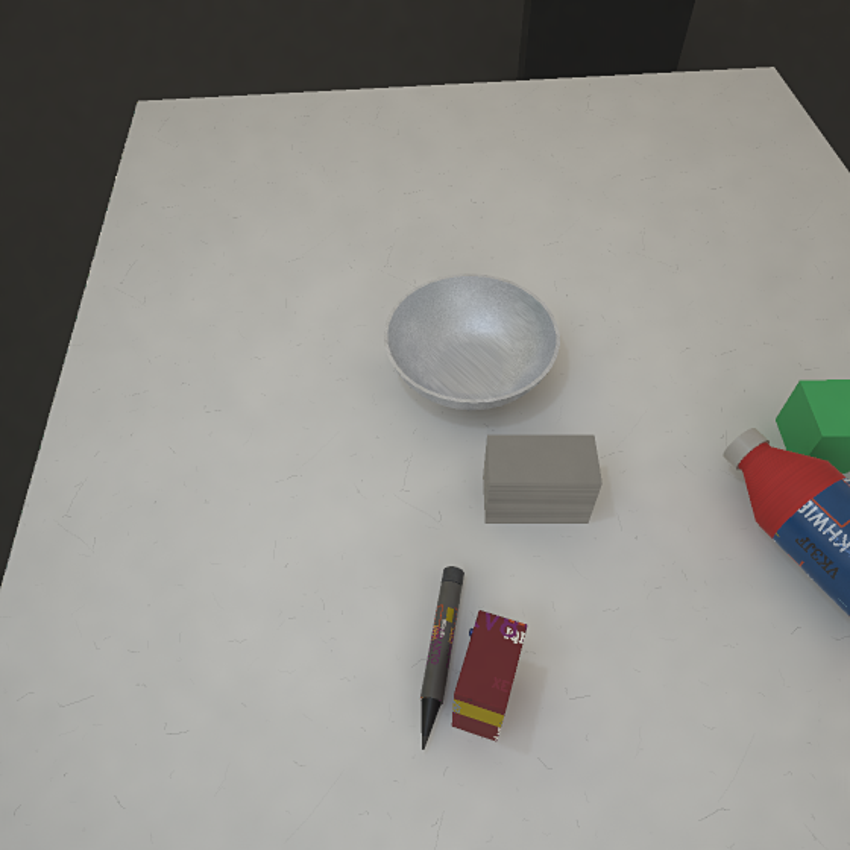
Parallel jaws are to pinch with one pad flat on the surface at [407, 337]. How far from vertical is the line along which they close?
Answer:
~53°
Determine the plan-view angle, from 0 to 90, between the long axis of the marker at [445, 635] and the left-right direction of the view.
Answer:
~80°
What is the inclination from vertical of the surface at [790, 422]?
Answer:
~0°
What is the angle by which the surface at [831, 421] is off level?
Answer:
~0°
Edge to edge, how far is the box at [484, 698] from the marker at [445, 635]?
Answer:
~0.9 cm
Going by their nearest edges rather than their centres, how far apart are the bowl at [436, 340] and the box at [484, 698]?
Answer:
~16.9 cm
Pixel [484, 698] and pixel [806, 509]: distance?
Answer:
~24.7 cm
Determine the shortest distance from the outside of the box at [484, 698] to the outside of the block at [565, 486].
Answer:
~9.4 cm
